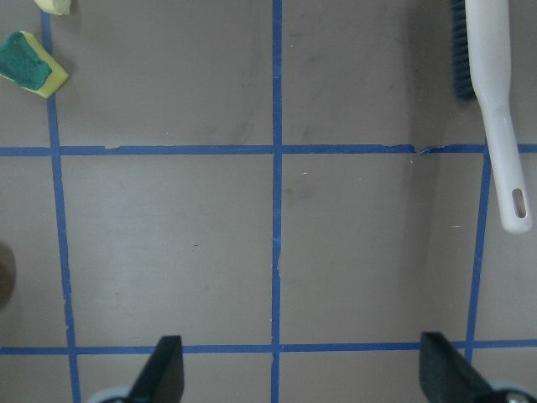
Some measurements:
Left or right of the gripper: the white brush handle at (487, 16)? Right.
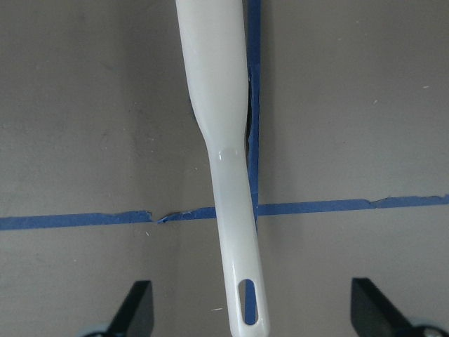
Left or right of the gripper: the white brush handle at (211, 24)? Left.
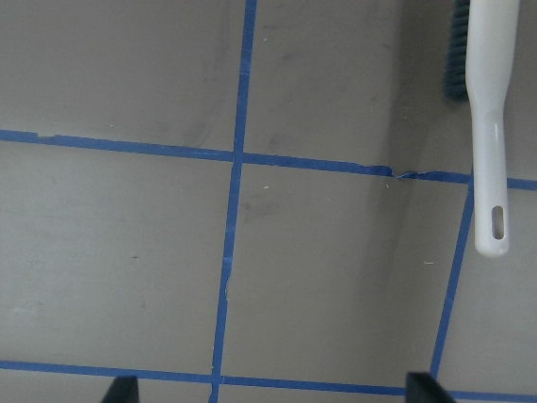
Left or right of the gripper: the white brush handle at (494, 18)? Right.
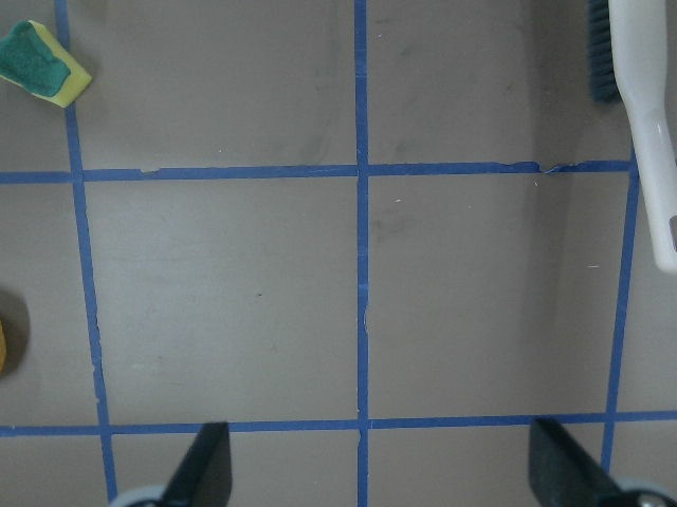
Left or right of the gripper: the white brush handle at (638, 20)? Right.
